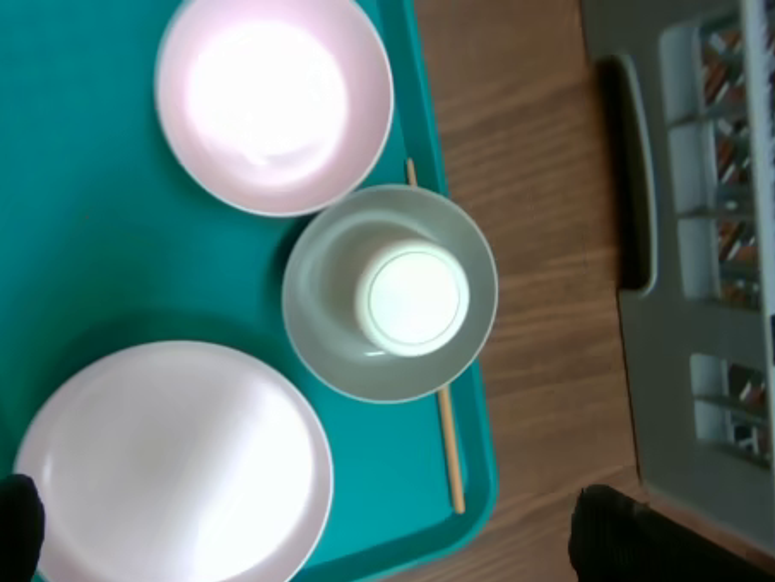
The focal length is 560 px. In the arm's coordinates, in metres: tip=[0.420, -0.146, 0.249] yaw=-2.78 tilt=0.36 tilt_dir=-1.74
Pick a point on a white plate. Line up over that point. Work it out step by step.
White plate: pixel (177, 452)
Going straight down, the gripper lands at: (232, 306)
Gap right in the image ≈ -0.035 m
Gap up in the image ≈ -0.092 m
Image right, in the arm's axes = (cos(yaw), sin(yaw)) = (cos(-2.78), sin(-2.78)) = (-0.935, -0.354)
Image up, in the arm's axes = (-sin(yaw), cos(yaw)) = (0.354, -0.935)
Move = gap right * image right + gap up * image up = -0.035 * (-0.935, -0.354) + (-0.092) * (0.354, -0.935) = (0.000, 0.098) m
Goal = tip + move = (0.420, -0.146) + (0.000, 0.098) = (0.420, -0.048) m
Length of the move = sqrt(0.000^2 + 0.098^2) = 0.098 m
Lined up already (within 0.02 m)? 0.098 >= 0.02, so no
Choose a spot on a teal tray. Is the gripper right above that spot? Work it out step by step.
Teal tray: pixel (77, 257)
Going straight down, the gripper lands at: (232, 306)
Gap right in the image ≈ -0.087 m
Gap up in the image ≈ 0.030 m
Image right, in the arm's axes = (cos(yaw), sin(yaw)) = (cos(-2.78), sin(-2.78)) = (-0.935, -0.354)
Image up, in the arm's axes = (-sin(yaw), cos(yaw)) = (0.354, -0.935)
Move = gap right * image right + gap up * image up = -0.087 * (-0.935, -0.354) + 0.030 * (0.354, -0.935) = (0.092, 0.003) m
Goal = tip + move = (0.420, -0.146) + (0.092, 0.003) = (0.512, -0.143) m
Length of the move = sqrt(0.092^2 + 0.003^2) = 0.092 m
Lined up (within 0.02 m)? 0.092 >= 0.02, so no
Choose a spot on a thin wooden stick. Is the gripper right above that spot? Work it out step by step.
Thin wooden stick: pixel (454, 459)
Going straight down, the gripper lands at: (232, 306)
Gap right in the image ≈ 0.149 m
Gap up in the image ≈ -0.108 m
Image right, in the arm's axes = (cos(yaw), sin(yaw)) = (cos(-2.78), sin(-2.78)) = (-0.935, -0.354)
Image up, in the arm's axes = (-sin(yaw), cos(yaw)) = (0.354, -0.935)
Move = gap right * image right + gap up * image up = 0.149 * (-0.935, -0.354) + (-0.108) * (0.354, -0.935) = (-0.178, 0.048) m
Goal = tip + move = (0.420, -0.146) + (-0.178, 0.048) = (0.242, -0.098) m
Length of the move = sqrt((-0.178)^2 + 0.048^2) = 0.184 m
Lined up (within 0.02 m)? 0.184 >= 0.02, so no
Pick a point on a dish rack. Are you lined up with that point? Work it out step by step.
Dish rack: pixel (727, 71)
Going straight down, the gripper lands at: (232, 306)
Gap right in the image ≈ 0.247 m
Gap up in the image ≈ 0.129 m
Image right, in the arm's axes = (cos(yaw), sin(yaw)) = (cos(-2.78), sin(-2.78)) = (-0.935, -0.354)
Image up, in the arm's axes = (-sin(yaw), cos(yaw)) = (0.354, -0.935)
Move = gap right * image right + gap up * image up = 0.247 * (-0.935, -0.354) + 0.129 * (0.354, -0.935) = (-0.185, -0.208) m
Goal = tip + move = (0.420, -0.146) + (-0.185, -0.208) = (0.235, -0.354) m
Length of the move = sqrt((-0.185)^2 + (-0.208)^2) = 0.278 m
Lined up (within 0.02 m)? 0.278 >= 0.02, so no
